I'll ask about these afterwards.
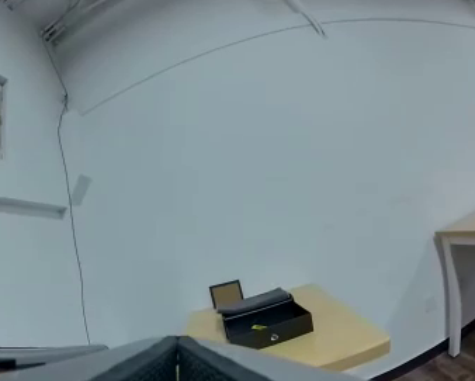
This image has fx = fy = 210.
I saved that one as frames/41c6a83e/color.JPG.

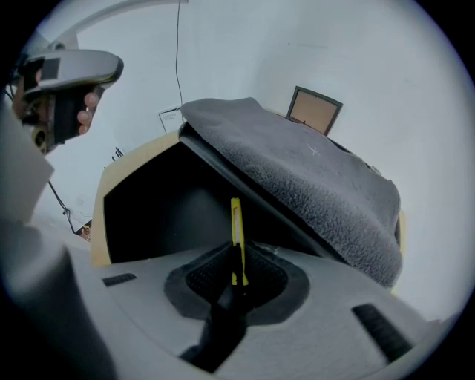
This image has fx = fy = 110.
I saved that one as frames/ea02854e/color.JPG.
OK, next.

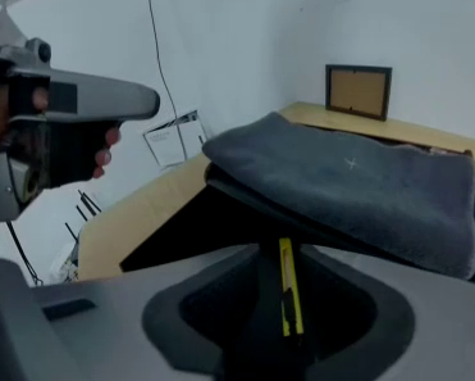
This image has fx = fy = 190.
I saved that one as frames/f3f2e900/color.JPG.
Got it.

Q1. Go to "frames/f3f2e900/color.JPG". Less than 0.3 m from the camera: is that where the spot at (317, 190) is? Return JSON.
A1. {"result": true}

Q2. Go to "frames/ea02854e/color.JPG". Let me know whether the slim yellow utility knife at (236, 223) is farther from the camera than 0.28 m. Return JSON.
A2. {"result": false}

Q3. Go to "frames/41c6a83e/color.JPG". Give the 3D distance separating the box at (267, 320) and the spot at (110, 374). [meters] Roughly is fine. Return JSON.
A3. {"result_m": 0.68}

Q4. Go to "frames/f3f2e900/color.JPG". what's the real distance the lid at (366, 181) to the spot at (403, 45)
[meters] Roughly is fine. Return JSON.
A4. {"result_m": 0.31}

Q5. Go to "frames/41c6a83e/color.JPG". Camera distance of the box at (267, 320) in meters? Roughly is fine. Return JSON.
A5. {"result_m": 0.62}

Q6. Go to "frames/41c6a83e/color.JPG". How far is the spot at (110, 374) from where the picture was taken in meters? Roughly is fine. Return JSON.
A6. {"result_m": 0.05}

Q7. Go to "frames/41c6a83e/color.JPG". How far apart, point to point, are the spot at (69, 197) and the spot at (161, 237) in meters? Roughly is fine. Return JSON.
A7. {"result_m": 0.62}

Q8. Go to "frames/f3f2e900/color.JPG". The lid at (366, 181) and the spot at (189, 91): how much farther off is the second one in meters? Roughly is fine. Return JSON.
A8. {"result_m": 0.75}

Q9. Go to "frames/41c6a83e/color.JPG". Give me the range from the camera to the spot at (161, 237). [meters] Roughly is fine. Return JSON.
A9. {"result_m": 1.01}

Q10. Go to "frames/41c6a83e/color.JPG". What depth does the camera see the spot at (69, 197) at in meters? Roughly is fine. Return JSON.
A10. {"result_m": 0.98}

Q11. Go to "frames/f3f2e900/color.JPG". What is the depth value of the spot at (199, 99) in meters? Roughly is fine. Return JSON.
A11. {"result_m": 0.92}

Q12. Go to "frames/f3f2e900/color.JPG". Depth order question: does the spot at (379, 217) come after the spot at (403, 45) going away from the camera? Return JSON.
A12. {"result": false}

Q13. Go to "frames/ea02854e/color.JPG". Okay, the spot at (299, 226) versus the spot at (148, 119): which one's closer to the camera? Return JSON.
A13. {"result": "spot at (299, 226)"}

